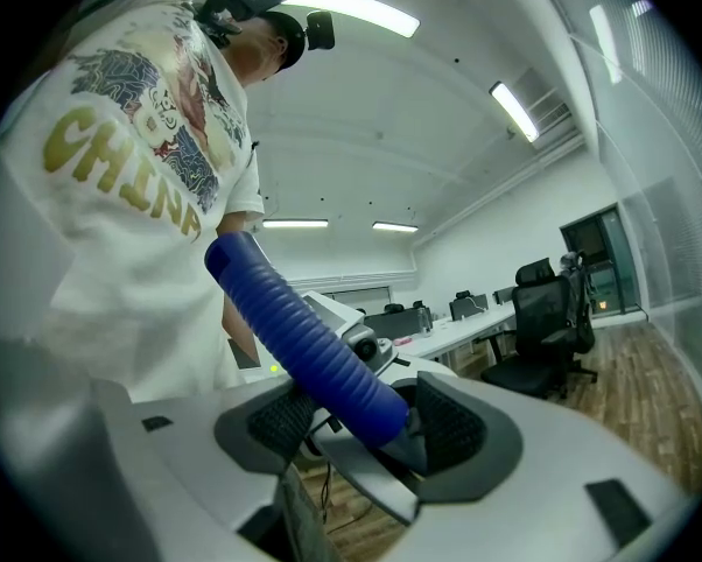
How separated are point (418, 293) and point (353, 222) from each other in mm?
3041

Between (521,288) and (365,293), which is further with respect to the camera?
(365,293)

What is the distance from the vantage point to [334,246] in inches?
183.20

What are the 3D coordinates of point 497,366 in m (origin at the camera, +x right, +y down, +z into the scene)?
(1.134, 0.665, 1.025)

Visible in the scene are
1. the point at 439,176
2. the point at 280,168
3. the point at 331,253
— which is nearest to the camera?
the point at 280,168

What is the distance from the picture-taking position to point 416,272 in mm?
5459

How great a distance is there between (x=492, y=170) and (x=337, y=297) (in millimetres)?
4876

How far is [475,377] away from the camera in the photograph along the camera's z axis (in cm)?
212.1

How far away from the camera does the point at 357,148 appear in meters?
2.483

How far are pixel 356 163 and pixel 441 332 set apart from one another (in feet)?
9.730

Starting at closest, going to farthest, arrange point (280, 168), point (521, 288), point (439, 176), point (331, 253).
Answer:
point (521, 288) < point (280, 168) < point (439, 176) < point (331, 253)

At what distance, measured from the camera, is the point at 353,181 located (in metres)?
3.200

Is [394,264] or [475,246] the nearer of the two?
[475,246]

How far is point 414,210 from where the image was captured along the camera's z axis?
4351mm

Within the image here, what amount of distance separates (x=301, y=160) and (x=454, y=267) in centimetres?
420.1

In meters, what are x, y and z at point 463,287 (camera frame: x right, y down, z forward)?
(2.844, 0.146, 3.962)

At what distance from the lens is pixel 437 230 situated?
4.353 metres

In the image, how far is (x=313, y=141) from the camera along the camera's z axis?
2248 millimetres

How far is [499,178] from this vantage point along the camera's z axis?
2695mm

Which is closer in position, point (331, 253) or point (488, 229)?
point (488, 229)

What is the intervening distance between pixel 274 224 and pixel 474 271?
4.495 meters

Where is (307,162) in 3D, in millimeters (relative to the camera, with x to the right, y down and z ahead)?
(-745, -1969, 2609)

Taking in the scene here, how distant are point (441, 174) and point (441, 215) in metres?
1.430
